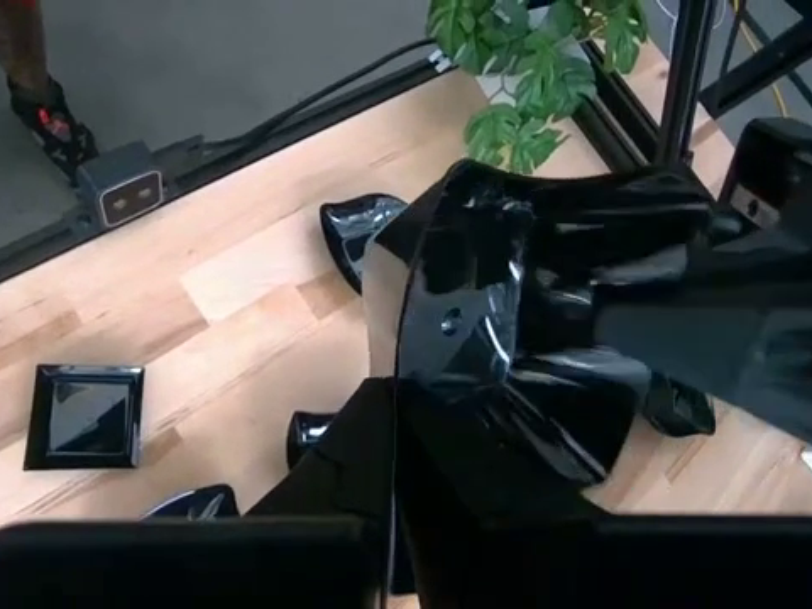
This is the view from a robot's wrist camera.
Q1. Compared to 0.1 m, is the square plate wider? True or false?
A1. False

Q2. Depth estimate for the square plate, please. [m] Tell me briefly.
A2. The camera sees the square plate at a depth of 0.334 m.

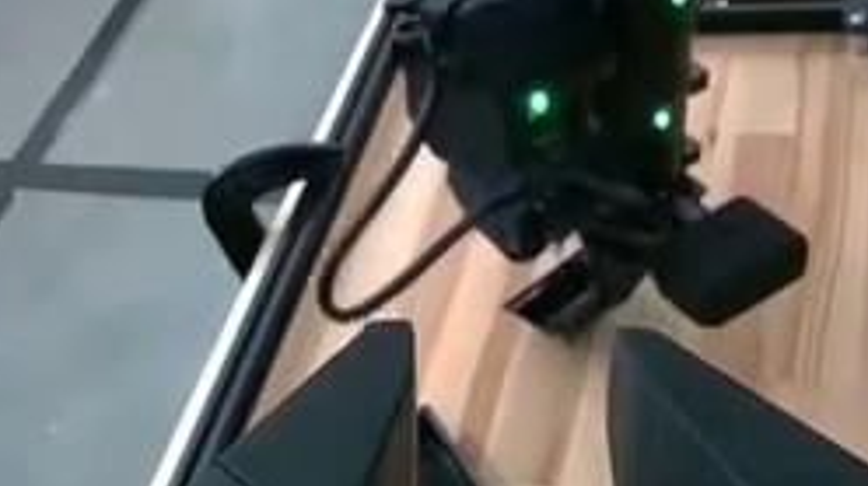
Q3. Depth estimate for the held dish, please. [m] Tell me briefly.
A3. The camera sees the held dish at a depth of 0.471 m.

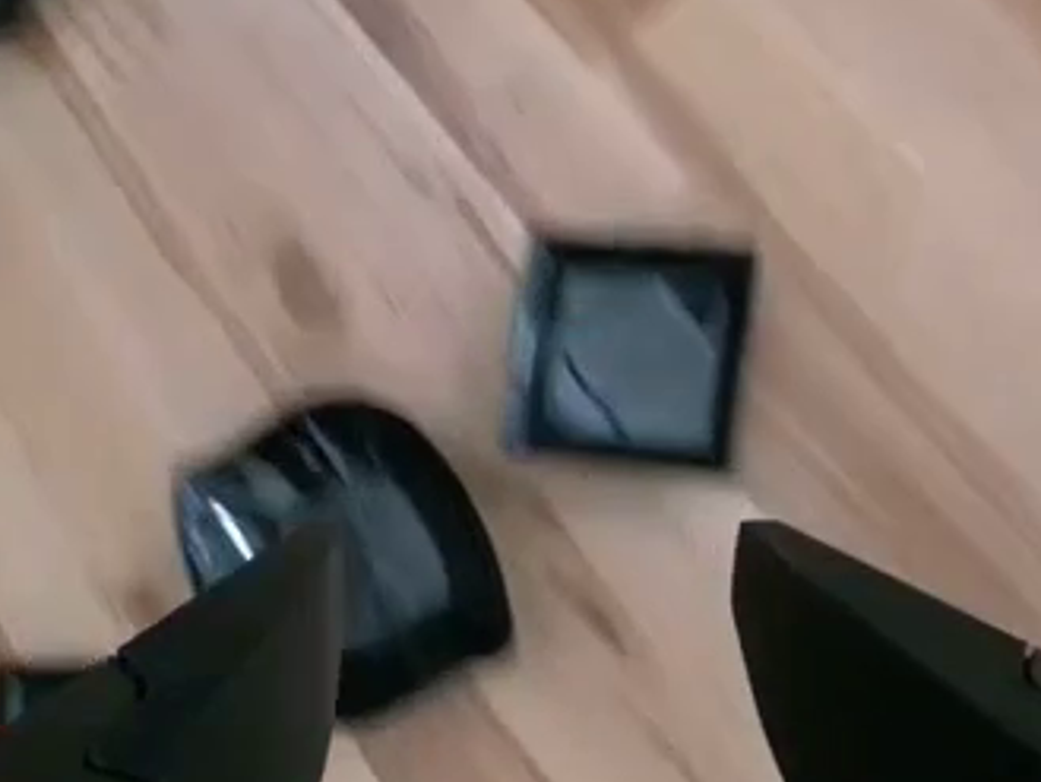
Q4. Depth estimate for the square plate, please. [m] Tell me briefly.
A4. The camera sees the square plate at a depth of 0.275 m.

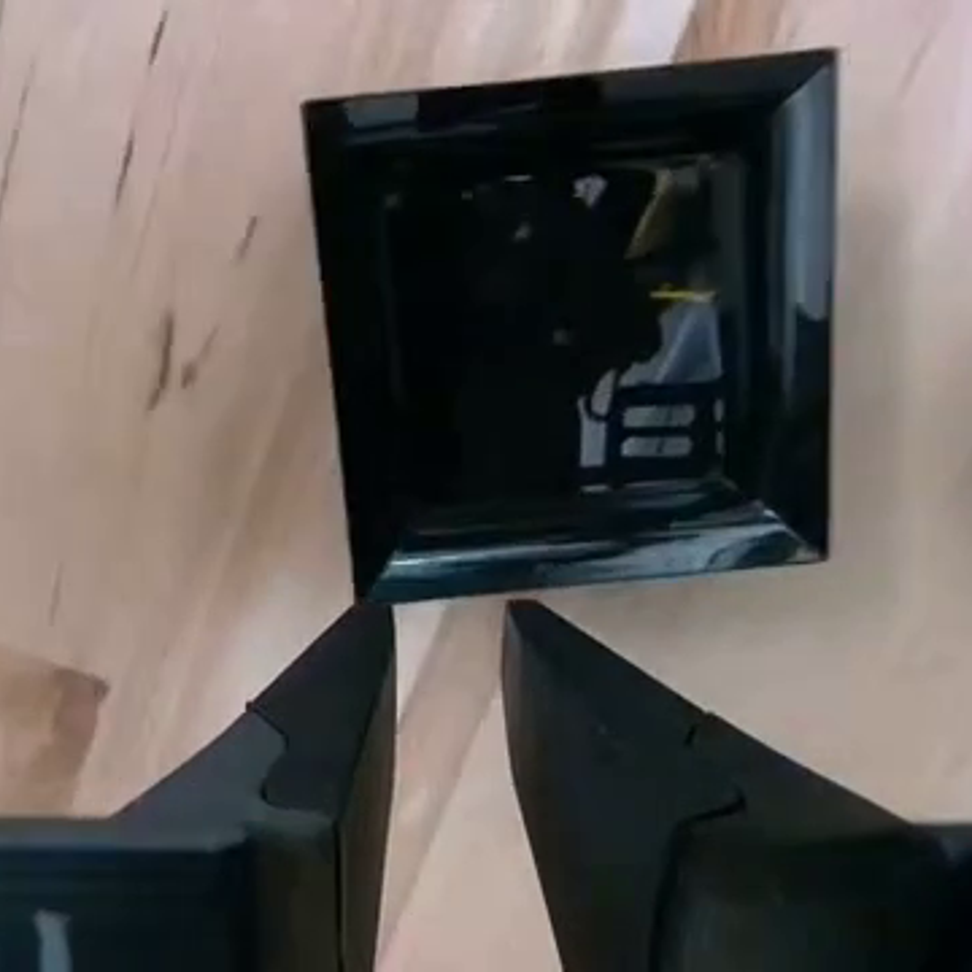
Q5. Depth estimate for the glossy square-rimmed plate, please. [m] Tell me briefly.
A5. The camera sees the glossy square-rimmed plate at a depth of 0.114 m.

